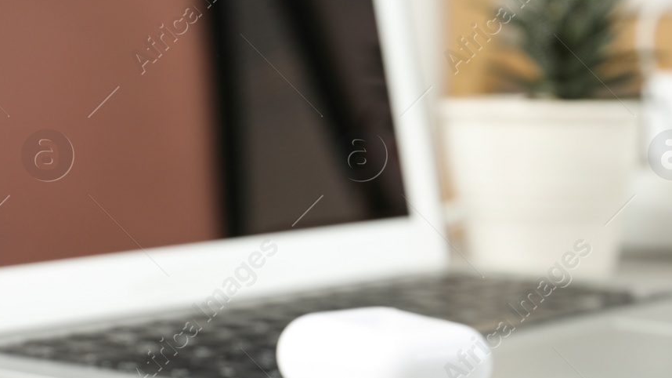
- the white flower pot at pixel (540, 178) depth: 71.4 cm
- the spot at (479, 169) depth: 72.4 cm
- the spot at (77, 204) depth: 51.5 cm
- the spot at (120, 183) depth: 53.0 cm
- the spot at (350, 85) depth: 63.3 cm
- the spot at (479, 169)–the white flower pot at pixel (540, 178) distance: 2.6 cm
